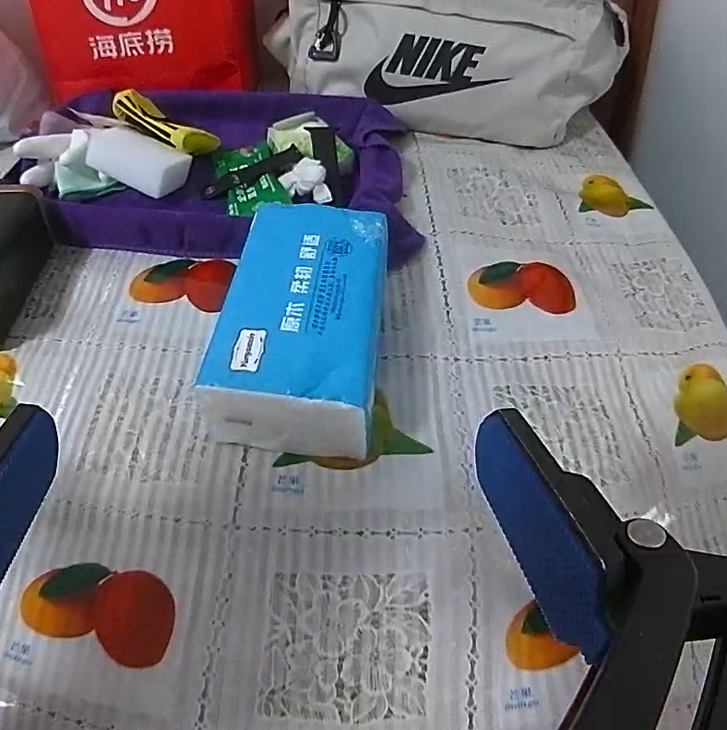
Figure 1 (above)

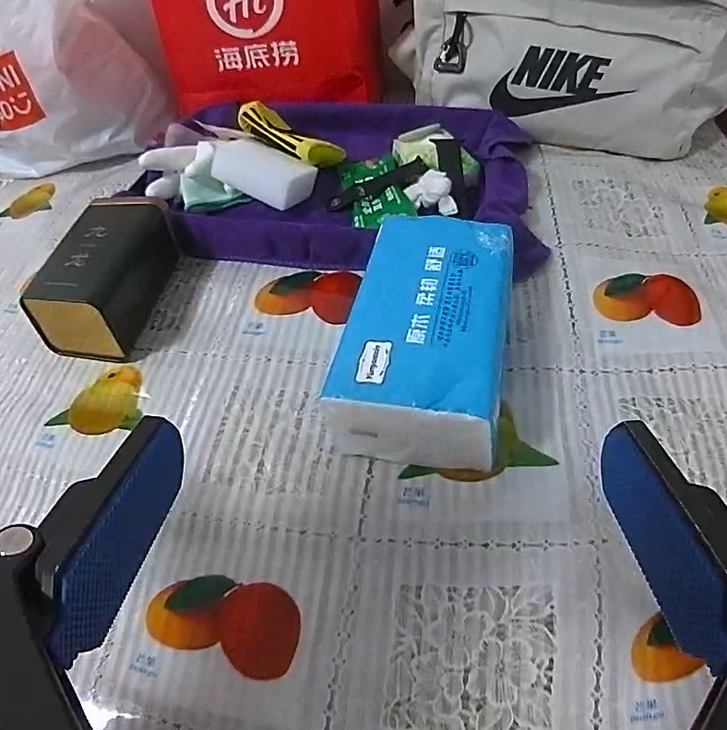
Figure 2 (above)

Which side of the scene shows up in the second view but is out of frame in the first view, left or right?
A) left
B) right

A

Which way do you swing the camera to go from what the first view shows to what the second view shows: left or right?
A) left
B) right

A

